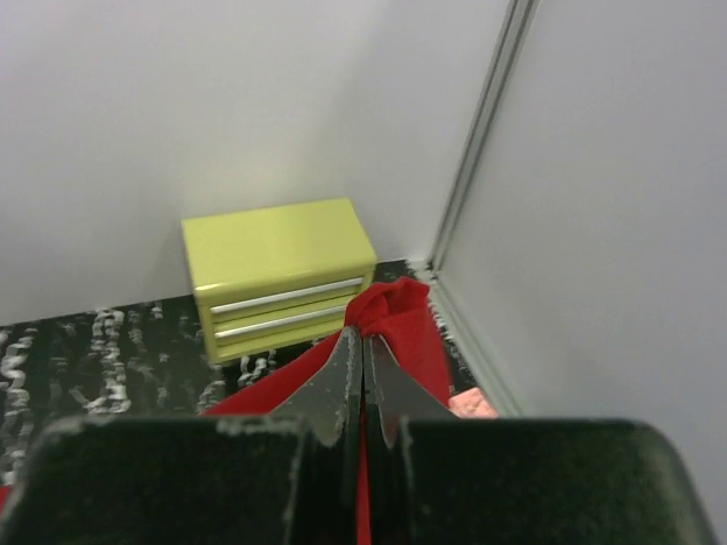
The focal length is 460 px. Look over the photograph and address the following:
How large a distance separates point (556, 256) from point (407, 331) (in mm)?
617

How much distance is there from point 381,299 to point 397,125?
65.0cm

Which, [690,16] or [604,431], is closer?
[604,431]

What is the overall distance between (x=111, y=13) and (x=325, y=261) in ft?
1.306

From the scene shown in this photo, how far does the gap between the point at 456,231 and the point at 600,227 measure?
35.1cm

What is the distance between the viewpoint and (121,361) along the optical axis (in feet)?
2.422

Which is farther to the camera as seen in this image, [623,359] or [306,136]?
[306,136]

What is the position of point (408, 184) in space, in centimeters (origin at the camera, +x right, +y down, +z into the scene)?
(8.3, -16.3, 84.9)

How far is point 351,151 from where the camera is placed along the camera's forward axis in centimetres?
75.3

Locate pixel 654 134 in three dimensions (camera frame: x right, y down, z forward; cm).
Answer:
(33.8, -16.1, 52.5)

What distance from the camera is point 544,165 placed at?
0.689 m

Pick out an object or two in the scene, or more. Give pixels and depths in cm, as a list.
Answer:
- yellow-green drawer chest (281, 274): 67.0 cm
- small pink block (473, 402): 69.2 cm

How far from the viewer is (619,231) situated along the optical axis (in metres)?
0.587

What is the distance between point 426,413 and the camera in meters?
0.079

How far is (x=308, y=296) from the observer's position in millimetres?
732

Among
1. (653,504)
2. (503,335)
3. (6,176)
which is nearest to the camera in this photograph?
(653,504)

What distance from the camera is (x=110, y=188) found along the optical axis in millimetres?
649

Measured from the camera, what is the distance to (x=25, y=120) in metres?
0.552
